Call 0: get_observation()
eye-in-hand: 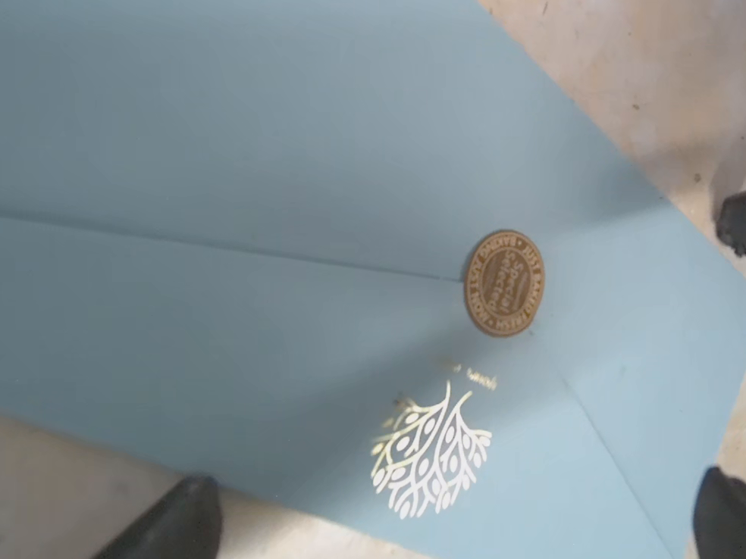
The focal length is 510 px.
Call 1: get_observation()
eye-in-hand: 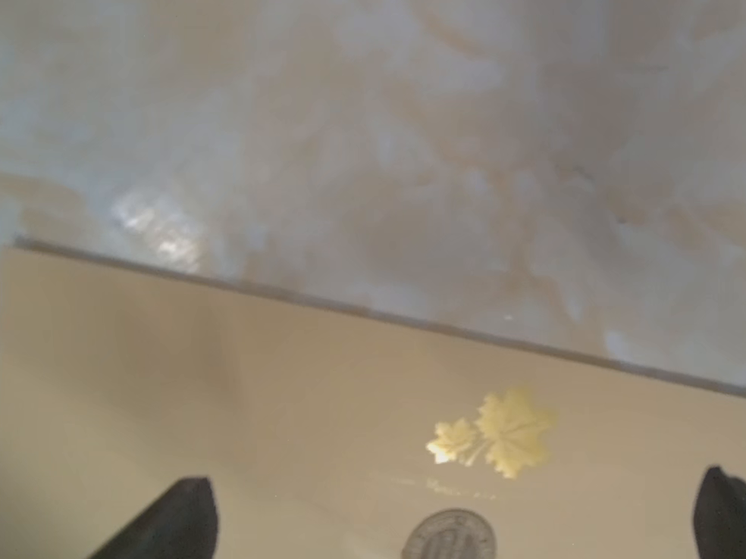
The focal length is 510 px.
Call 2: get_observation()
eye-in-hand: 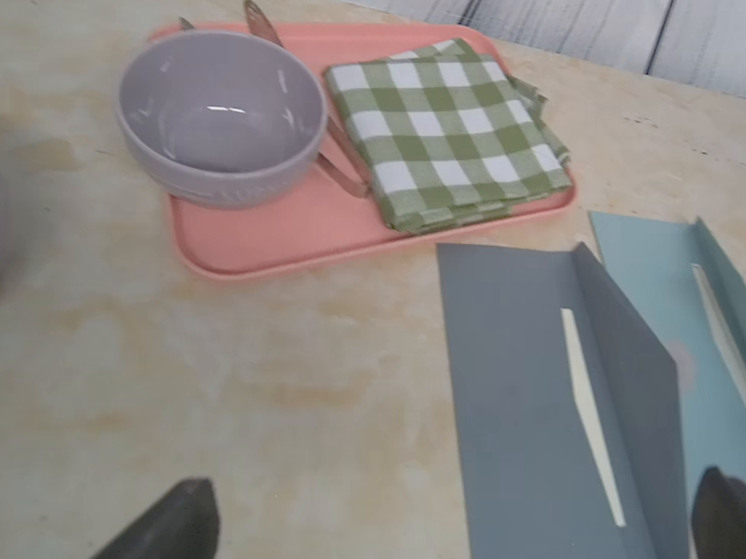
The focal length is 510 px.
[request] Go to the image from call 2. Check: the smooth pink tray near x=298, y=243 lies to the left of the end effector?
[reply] Yes
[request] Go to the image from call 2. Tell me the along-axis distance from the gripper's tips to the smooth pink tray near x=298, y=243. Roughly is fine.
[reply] About 22 centimeters
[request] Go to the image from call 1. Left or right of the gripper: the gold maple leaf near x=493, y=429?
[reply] Right
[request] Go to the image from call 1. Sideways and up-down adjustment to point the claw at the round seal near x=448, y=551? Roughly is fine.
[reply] Right 0 centimeters, down 5 centimeters
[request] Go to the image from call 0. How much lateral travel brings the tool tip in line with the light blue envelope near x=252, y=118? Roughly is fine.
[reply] Left 4 centimeters
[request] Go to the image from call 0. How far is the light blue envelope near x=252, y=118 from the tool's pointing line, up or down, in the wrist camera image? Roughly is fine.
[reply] Up 6 centimeters
